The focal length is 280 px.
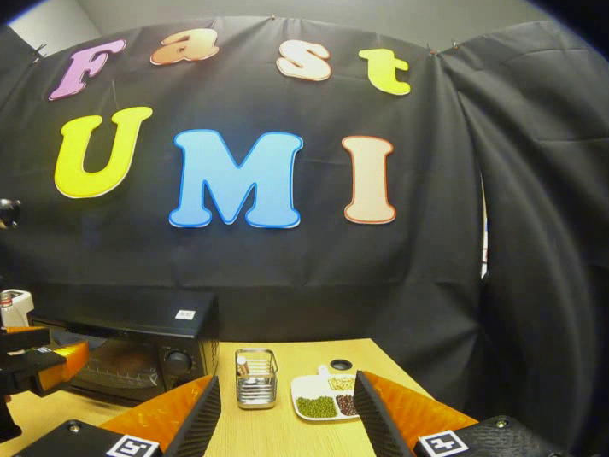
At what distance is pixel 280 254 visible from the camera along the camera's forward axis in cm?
69.8

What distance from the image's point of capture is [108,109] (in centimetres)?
61.2

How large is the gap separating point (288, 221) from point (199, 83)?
21.62 inches

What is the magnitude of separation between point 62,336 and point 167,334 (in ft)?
0.67

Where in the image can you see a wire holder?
(255, 378)

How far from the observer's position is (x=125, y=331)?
12.33 inches

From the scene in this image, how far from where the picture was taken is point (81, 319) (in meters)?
0.31

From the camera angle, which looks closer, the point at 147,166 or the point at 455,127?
the point at 147,166

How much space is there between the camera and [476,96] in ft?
2.46

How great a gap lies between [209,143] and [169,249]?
0.34m

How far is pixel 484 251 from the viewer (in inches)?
30.08

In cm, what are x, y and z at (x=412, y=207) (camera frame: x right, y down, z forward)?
(32.1, -7.6, 77.0)

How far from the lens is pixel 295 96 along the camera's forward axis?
0.72 metres

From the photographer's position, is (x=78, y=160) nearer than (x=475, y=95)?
Yes

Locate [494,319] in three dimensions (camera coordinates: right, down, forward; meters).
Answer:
(0.604, 0.290, 0.665)

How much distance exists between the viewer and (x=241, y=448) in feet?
0.89

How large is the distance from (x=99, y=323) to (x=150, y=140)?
0.56 m
